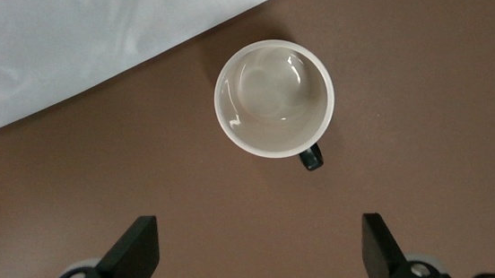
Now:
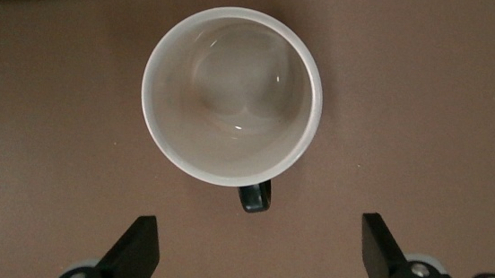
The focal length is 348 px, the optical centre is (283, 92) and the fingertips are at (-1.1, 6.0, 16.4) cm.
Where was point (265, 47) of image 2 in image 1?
[281, 59]
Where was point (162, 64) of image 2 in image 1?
[223, 95]
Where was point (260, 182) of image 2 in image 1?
[310, 146]
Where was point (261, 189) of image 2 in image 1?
[313, 151]
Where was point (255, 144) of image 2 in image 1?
[298, 125]
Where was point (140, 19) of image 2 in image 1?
[187, 70]
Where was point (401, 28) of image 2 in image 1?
[371, 5]
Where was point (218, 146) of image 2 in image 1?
[274, 135]
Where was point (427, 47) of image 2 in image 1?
[395, 11]
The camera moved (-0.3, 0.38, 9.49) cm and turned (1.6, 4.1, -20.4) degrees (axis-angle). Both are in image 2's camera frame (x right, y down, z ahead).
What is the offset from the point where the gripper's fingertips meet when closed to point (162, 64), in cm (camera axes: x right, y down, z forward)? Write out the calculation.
Same point in image 1: (223, 95)
Lens distortion: small
With the camera's turn undone = (223, 95) rotated by (-1.6, -4.1, 20.4) degrees = (199, 79)
Parallax in x = 199 - 162 = 37 px
Pixels from centre = 199 - 283 = -84 px
Depth = (focal length · move right - pixels from centre · move ahead) / parallax = (348 · (-0.3) - (-84) · 9.49) / 37 = (-104.4 - (-797.16)) / 37 = 692.76 / 37 = 18.7 cm
Right of the camera = (x - centre x) · depth / focal length = (162 - 283) · 18.7 / 348 = -6.5 cm
Down from the camera = (y - centre y) · depth / focal length = (64 - 92) · 18.7 / 348 = -1.5 cm
From the fingertips = (right, down, depth) - fingertips = (-6.5, -1.5, 18.7) - (-1.1, 6.0, 16.4) = (-5.4, -7.5, 2.3) cm
Between the fingers? no
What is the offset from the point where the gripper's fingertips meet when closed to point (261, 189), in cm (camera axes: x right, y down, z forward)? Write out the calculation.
Same point in image 1: (313, 151)
Lens distortion: small
With the camera's turn undone = (313, 151) rotated by (-1.6, -4.1, 20.4) degrees = (264, 163)
Parallax in y = 163 - 189 = -26 px
Pixels from centre = 163 - 92 = 71 px
Depth = (focal length · move down - pixels from centre · move ahead) / parallax = (348 · 0.38 - 71 · 9.49) / (-26) = (132.24 - 673.79) / (-26) = -541.55 / (-26) = 20.8 cm
Right of the camera = (x - centre x) · depth / focal length = (261 - 283) · 20.8 / 348 = -1.3 cm
Down from the camera = (y - centre y) · depth / focal length = (189 - 92) · 20.8 / 348 = 5.8 cm
From the fingertips = (right, down, depth) - fingertips = (-1.3, 5.8, 20.8) - (-1.1, 6.0, 16.4) = (-0.2, -0.2, 4.4) cm
Between the fingers? no
